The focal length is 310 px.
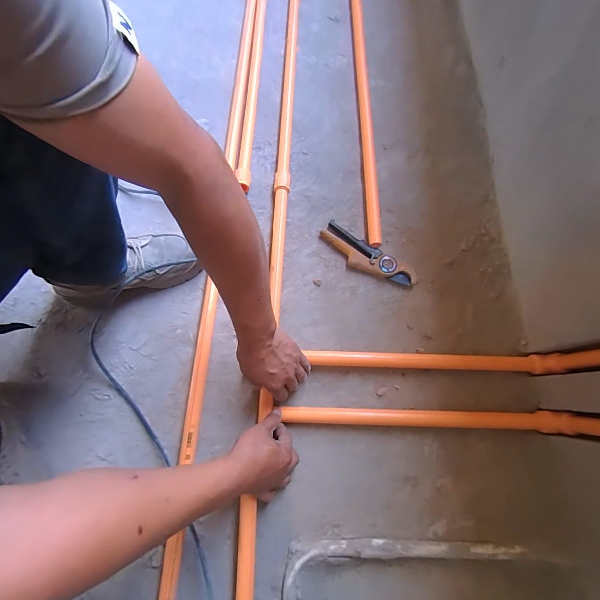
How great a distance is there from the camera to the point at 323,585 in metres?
0.47

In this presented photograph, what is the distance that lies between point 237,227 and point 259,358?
211 millimetres

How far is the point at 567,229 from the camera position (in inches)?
22.54

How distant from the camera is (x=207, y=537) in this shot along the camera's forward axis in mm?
491

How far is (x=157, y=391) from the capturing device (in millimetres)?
559

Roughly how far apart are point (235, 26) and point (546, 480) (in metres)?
1.23

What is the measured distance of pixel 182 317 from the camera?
59.8 centimetres

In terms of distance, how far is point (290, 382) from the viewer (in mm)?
497

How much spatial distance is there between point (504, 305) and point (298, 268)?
410mm

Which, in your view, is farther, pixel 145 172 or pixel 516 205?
pixel 516 205

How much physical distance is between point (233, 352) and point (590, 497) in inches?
24.32

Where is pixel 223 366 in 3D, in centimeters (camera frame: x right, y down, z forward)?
(-14.3, 12.3, 57.1)

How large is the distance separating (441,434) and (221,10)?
4.020 ft

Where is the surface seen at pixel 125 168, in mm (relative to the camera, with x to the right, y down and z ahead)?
(-139, -105, 243)

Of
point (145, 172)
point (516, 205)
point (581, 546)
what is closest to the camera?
point (145, 172)

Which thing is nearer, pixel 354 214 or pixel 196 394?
pixel 196 394

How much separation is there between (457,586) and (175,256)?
70.5 centimetres

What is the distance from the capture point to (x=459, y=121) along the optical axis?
0.73 m

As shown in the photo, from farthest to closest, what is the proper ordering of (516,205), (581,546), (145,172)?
1. (516,205)
2. (581,546)
3. (145,172)

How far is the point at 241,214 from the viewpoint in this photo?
12.19 inches

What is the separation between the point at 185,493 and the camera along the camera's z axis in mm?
334

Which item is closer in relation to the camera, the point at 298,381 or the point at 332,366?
the point at 298,381

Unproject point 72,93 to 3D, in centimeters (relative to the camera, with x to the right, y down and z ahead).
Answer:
(-13.4, -12.1, 17.8)
